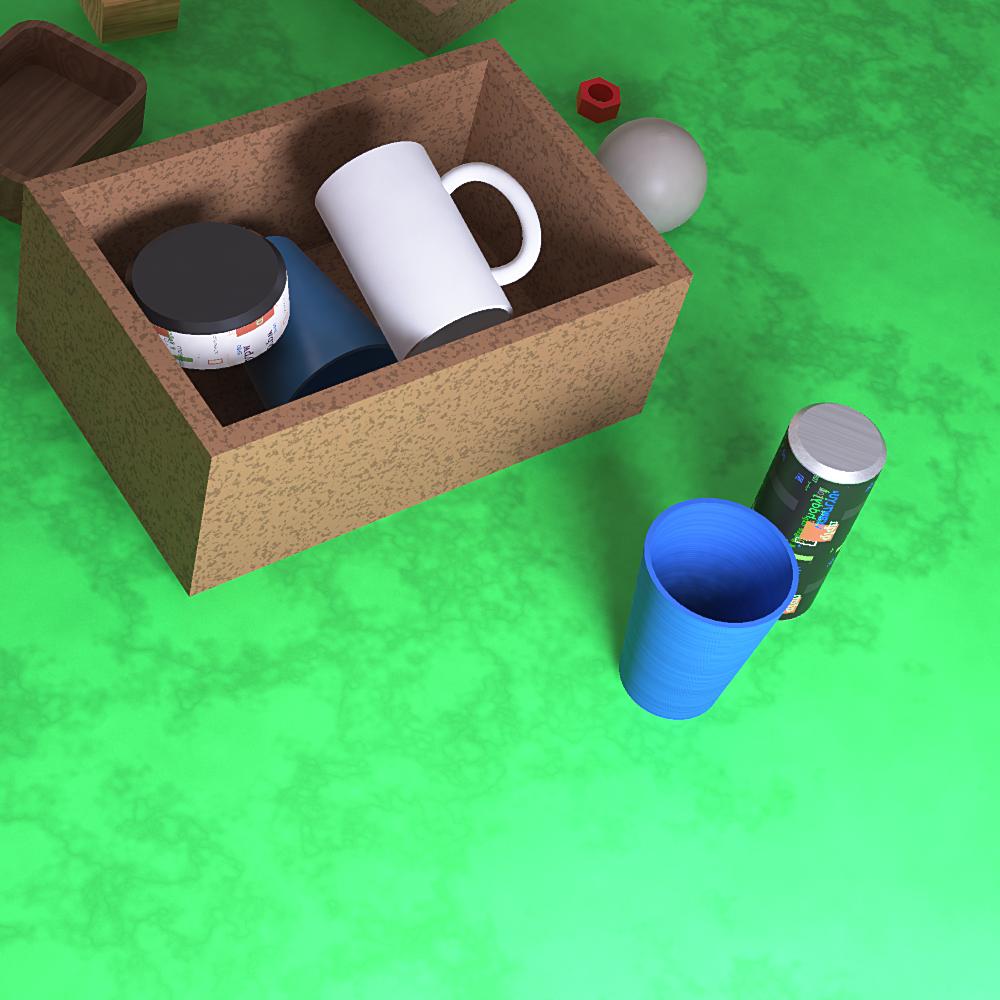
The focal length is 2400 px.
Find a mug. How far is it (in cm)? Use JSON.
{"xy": [421, 245], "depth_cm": 125.9}
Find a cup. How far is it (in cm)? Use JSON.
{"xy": [713, 582], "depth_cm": 127.0}
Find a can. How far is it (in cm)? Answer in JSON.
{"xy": [212, 293], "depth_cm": 125.0}
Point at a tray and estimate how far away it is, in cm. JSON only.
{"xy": [60, 106], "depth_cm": 145.4}
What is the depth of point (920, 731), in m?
1.300
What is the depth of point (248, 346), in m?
1.253
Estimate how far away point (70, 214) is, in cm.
124.5
